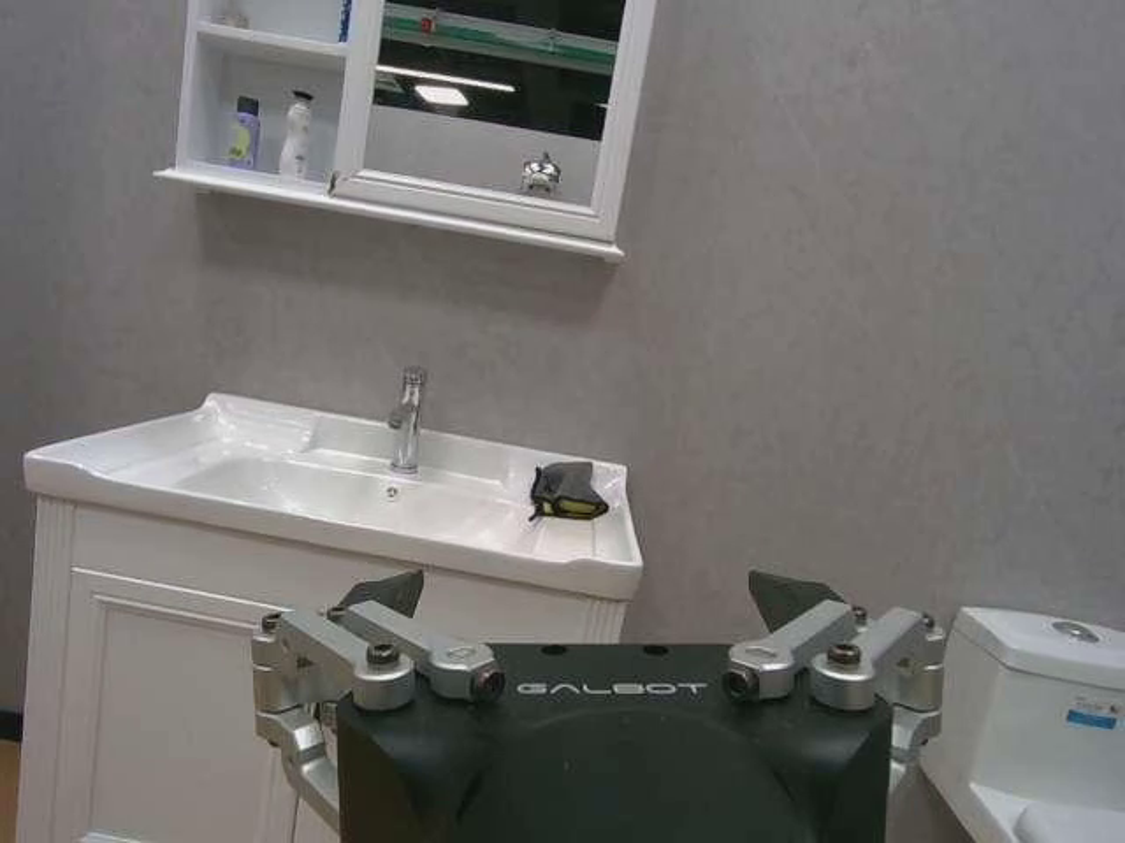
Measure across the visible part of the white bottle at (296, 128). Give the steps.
Actual size ≈ 14.0 cm
Edges: (292, 175), (300, 92)
Size in the image = √((300 − 292)² + (175 − 92)²) = 83 px
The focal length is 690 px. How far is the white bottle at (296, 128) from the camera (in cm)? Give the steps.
Depth = focal length × actual size ÷ size in the image = 690 × 14.0 ÷ 83 = 116.4 cm
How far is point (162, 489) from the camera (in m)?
0.848
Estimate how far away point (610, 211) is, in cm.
111.7
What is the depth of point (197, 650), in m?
0.895
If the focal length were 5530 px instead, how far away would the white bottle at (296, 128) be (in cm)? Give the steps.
Depth = focal length × actual size ÷ size in the image = 5530 × 14.0 ÷ 83 = 932.8 cm
